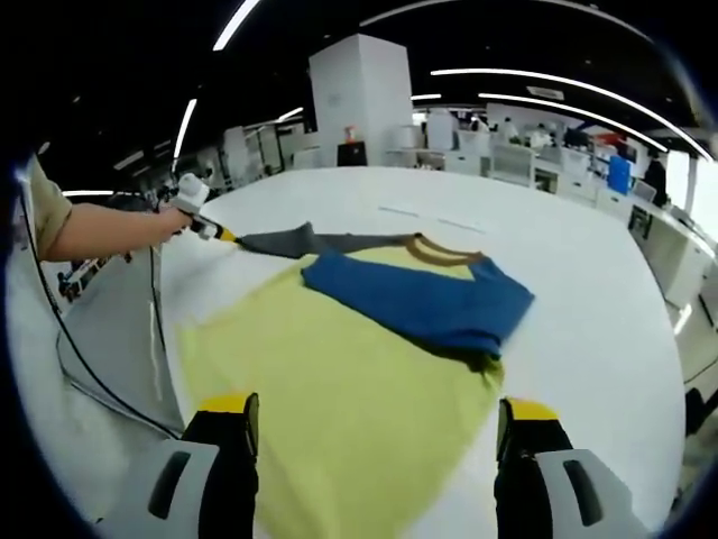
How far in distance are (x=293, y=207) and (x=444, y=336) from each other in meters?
0.680

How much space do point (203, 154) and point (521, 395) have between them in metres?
6.358

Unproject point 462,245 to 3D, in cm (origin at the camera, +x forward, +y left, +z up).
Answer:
(39.4, -16.2, 7.6)

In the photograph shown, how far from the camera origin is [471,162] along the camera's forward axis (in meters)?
1.933

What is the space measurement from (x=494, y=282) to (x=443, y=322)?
0.366 ft

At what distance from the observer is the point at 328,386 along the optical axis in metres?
0.205

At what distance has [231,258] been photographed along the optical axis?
46.7 centimetres

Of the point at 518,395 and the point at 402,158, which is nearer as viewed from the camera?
the point at 518,395

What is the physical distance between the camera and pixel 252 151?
455.8 cm

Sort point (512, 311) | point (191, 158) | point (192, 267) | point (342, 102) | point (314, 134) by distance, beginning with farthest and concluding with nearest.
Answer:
point (191, 158), point (314, 134), point (342, 102), point (192, 267), point (512, 311)

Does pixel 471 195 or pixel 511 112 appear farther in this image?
pixel 511 112

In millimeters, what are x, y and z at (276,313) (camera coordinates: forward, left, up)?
(298, 126, -34)

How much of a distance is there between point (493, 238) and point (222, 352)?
1.582ft

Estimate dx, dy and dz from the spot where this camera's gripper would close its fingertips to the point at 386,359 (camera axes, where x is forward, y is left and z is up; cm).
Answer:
(9.7, -0.4, -1.4)

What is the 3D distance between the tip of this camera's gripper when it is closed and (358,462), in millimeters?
80

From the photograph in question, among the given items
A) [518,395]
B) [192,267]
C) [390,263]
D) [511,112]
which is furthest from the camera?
[511,112]

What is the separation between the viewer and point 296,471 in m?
0.139

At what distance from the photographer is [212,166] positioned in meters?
4.139

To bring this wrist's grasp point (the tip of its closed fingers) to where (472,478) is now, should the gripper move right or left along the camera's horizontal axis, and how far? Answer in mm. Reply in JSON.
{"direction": "right", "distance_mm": 63}

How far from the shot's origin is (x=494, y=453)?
0.133 meters

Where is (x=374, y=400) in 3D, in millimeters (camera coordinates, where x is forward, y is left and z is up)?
(190, -2, -96)

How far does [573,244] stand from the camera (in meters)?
0.369

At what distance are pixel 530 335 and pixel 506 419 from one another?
7.10 inches

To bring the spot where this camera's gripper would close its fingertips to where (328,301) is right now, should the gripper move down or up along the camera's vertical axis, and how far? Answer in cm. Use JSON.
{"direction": "up", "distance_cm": 3.8}

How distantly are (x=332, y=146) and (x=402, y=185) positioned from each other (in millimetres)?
2713

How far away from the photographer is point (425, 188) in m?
0.736

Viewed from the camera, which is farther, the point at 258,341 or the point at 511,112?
the point at 511,112
